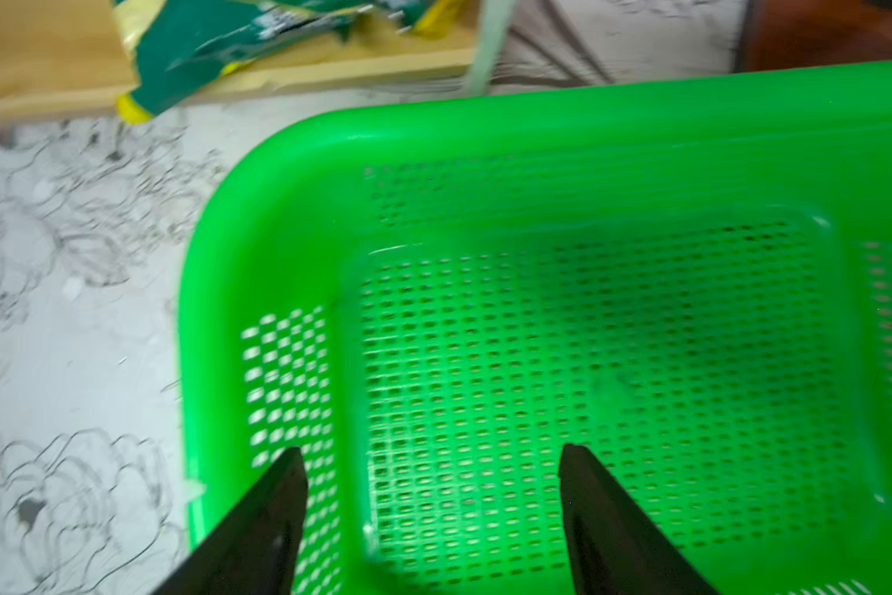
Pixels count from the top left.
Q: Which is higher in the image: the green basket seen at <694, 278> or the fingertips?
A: the green basket seen at <694, 278>
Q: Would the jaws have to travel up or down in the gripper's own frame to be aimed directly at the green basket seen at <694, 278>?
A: down
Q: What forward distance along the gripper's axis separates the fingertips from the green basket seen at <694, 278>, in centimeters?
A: 14.5
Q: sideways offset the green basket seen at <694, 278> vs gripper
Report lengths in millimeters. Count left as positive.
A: -155
